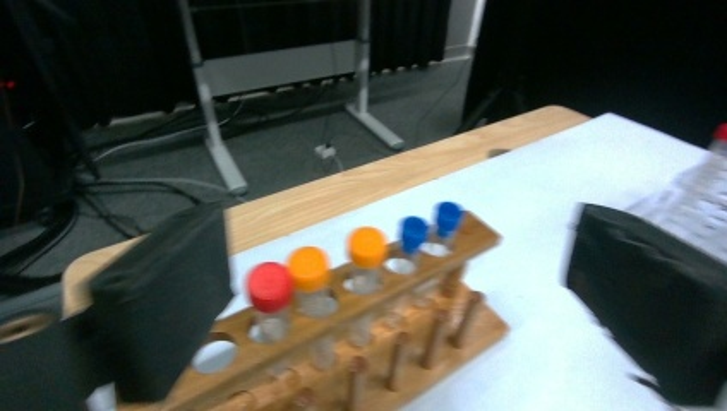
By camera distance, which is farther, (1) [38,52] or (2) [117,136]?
(2) [117,136]

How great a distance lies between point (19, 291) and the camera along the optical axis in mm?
1030

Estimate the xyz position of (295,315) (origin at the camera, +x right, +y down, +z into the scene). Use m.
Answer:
(-0.036, 0.060, 0.200)

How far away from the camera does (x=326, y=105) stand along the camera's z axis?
2.048m

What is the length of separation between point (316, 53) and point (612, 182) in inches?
57.57

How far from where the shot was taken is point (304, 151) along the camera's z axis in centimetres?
167.8

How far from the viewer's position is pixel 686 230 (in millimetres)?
367

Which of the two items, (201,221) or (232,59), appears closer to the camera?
(201,221)

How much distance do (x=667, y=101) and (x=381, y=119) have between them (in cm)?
121.1

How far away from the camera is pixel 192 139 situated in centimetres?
172.8

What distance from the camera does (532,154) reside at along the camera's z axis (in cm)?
51.9

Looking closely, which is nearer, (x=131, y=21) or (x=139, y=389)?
(x=139, y=389)

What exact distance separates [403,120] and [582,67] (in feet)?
2.913

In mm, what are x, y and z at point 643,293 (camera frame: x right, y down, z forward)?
(49, 15, 64)

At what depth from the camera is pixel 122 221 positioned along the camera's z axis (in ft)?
4.212

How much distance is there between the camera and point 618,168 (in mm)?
499

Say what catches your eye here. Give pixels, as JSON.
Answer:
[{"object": "rack", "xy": [360, 326]}]

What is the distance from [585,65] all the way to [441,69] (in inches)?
59.08
